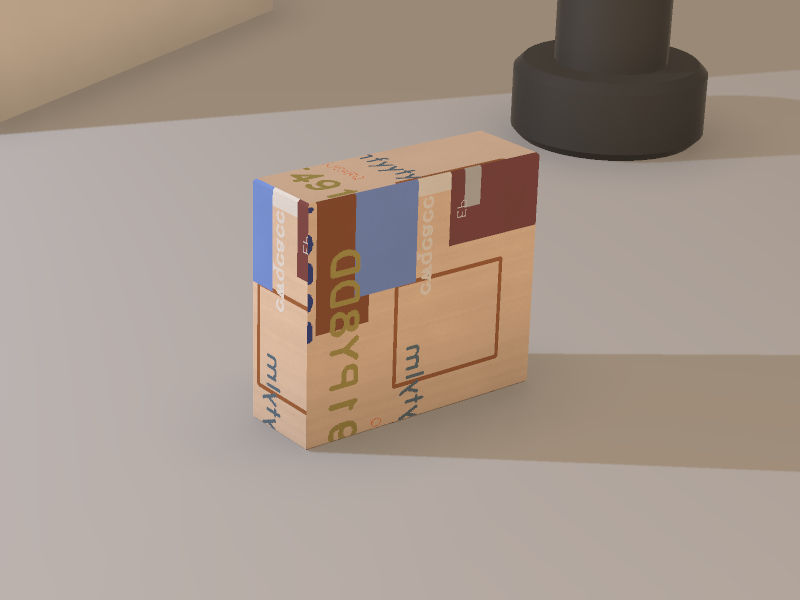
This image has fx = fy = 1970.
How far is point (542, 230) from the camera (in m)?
0.78
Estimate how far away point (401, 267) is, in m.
0.60
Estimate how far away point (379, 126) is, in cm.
90.7
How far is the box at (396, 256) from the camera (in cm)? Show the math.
True span ≈ 8.5 cm
Endpoints: (396, 148), (396, 421)
Apparent span = 421 − 148 = 273 px
Depth = focal length × true span / apparent span = 1970 × 8.5 / 273 = 61.3 cm
